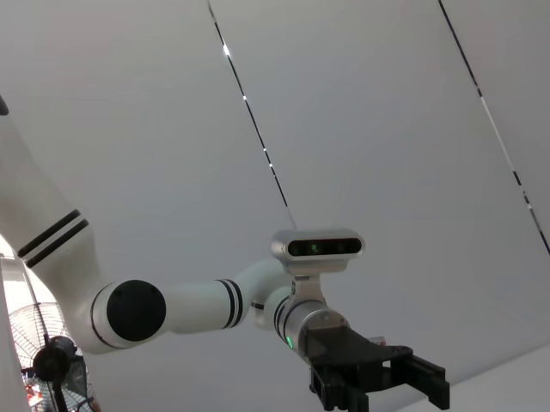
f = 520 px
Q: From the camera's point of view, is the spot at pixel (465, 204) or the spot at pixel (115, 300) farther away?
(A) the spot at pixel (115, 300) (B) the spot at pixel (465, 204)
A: (B) the spot at pixel (465, 204)
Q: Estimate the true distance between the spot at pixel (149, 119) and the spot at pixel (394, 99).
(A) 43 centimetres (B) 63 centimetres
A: (A) 43 centimetres
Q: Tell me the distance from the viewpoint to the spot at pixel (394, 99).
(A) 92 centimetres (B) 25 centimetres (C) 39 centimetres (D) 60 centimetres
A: (A) 92 centimetres
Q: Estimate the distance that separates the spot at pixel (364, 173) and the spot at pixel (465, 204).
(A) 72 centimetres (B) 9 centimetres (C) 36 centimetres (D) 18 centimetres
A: (D) 18 centimetres
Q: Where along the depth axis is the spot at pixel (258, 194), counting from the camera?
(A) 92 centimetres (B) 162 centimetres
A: (A) 92 centimetres
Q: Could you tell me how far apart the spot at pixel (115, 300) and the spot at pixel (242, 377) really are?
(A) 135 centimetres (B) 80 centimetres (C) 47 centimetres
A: (C) 47 centimetres
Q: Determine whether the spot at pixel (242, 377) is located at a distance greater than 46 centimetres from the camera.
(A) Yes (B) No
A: (A) Yes
